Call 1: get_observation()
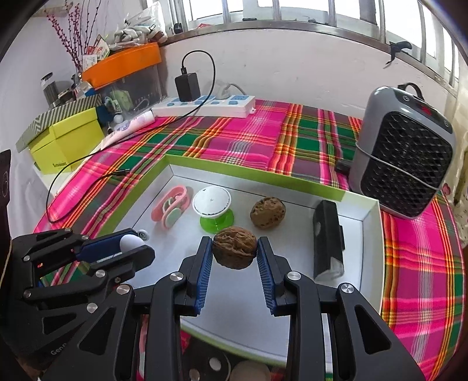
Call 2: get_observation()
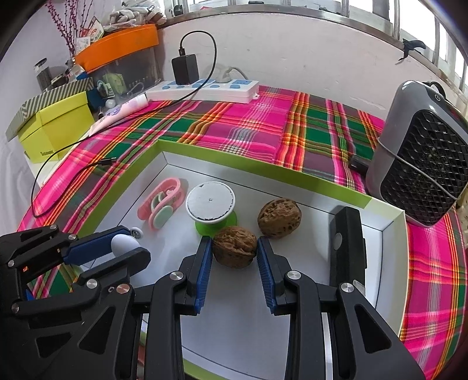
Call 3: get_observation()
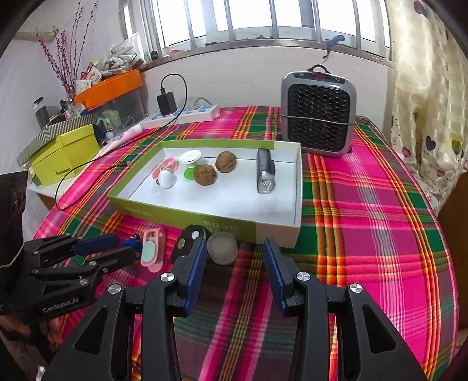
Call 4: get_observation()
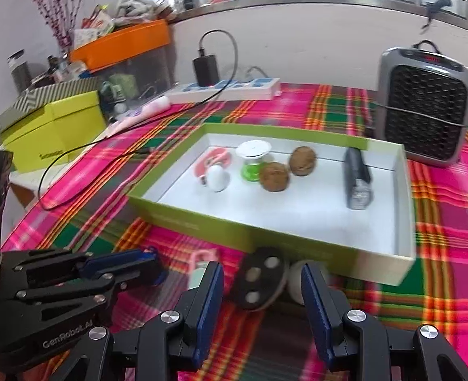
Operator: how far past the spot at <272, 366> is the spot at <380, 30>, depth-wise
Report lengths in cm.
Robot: 28.0cm
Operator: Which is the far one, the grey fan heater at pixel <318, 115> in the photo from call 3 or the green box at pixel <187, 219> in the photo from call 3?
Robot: the grey fan heater
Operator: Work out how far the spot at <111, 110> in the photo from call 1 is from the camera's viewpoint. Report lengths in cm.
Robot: 43.5cm
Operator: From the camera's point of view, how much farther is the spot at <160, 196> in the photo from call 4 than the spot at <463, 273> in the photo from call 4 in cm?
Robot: 13.7cm
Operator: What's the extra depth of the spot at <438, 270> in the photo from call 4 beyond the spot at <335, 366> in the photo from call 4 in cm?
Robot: 7.9cm
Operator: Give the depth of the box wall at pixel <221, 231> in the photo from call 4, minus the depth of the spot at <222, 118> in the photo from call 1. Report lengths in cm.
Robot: -14.9cm
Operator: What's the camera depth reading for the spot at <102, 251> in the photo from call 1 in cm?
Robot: 11.3cm
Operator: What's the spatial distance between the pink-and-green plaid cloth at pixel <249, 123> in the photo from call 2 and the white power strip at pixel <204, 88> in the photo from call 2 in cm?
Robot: 13.3cm
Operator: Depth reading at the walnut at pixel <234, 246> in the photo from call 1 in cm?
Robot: 10.8cm
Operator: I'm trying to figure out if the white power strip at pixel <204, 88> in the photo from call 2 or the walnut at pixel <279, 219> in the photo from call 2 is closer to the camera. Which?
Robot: the walnut
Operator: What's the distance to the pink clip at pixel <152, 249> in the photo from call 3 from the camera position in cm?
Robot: 15.4cm
